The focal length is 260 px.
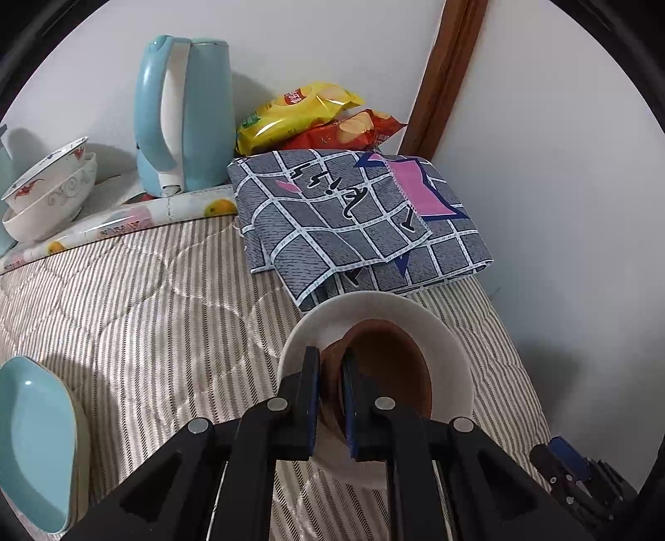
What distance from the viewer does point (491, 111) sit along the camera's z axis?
0.948 feet

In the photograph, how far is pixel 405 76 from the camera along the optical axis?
0.352m

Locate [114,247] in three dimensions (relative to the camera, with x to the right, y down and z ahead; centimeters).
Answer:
(-25.1, -4.6, 21.8)

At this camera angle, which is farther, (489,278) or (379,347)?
(489,278)

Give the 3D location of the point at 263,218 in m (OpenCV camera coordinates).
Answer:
(-0.053, -0.057, 0.199)

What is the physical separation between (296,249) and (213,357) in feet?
0.344

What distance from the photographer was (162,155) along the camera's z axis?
18.9cm

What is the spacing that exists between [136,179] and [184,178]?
158 mm

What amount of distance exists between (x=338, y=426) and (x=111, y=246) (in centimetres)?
30.8

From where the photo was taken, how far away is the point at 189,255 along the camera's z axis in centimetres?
23.1

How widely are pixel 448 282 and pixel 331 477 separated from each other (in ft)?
0.773

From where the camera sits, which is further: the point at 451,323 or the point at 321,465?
the point at 451,323

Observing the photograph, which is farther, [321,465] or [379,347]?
[379,347]

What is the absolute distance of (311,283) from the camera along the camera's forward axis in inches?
6.87

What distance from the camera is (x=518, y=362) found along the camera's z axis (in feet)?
0.746

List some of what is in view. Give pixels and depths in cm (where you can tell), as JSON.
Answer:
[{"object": "folded grey checked cloth", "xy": [358, 220], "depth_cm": 25.1}, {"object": "pale blue dish", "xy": [38, 449]}, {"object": "light blue kettle", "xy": [183, 117], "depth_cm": 19.8}]

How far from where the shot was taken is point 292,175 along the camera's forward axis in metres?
0.243

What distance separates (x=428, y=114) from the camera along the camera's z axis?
1.307 feet
